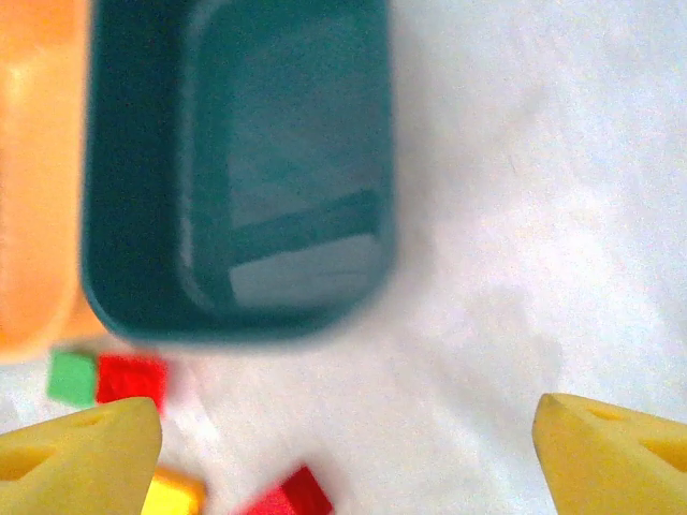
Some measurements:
If this photo were mirrored side-to-side, on which side of centre would the translucent red lego at pixel [125, 376] be: left or right?
(A) right (B) left
A
Which border of the frame, right or left, lies nearest the translucent red lego at pixel [125, 376]?
(A) right (B) left
B
